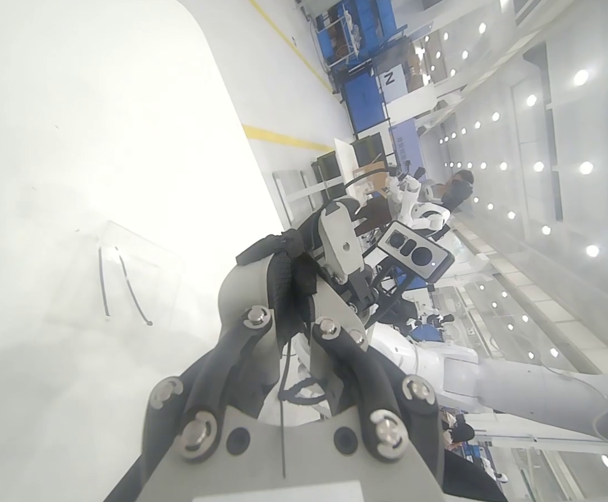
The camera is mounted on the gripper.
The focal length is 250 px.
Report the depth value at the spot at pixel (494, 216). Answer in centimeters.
Estimated at 613.8 centimeters.

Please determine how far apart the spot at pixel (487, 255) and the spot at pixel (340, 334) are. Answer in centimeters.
Just about 725.9 centimeters.

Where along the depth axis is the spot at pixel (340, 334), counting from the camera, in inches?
Around 3.5 inches.

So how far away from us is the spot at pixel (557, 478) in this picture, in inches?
About 146.3 inches.

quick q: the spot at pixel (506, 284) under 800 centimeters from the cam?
yes

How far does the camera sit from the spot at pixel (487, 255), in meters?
5.964 meters.

